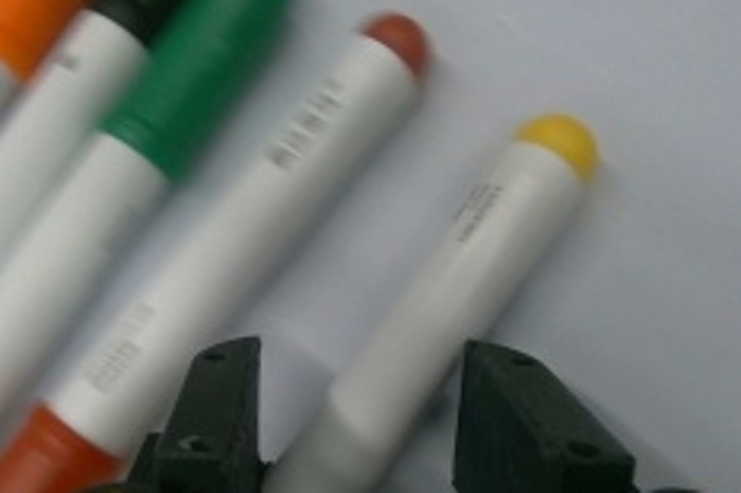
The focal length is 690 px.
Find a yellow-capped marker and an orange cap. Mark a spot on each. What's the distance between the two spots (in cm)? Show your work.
Yellow-capped marker: at (510, 221), depth: about 11.3 cm
Orange cap: at (17, 4), depth: about 12.8 cm
Offset in the image plane: about 9.7 cm
Depth offset = 12.8 - 11.3 = 1.5 cm
Distance = sqrt(offset in the image plane^2 + depth offset^2) = sqrt(9.7^2 + 1.5^2) = 9.8 cm
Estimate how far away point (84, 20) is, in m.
0.125
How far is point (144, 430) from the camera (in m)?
0.111
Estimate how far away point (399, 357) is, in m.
0.107
